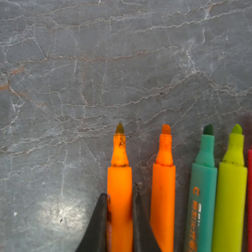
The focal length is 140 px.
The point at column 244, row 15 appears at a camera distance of 11.5 cm.
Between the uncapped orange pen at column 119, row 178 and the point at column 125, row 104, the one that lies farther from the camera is the point at column 125, row 104.
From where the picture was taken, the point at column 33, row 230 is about 10.4 cm away.
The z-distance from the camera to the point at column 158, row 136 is 10.9 cm.
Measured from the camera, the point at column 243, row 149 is 11.0 cm away.
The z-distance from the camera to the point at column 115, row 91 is 11.1 cm.
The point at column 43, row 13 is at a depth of 11.4 cm.
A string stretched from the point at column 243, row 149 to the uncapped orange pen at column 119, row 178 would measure 9.3 cm.
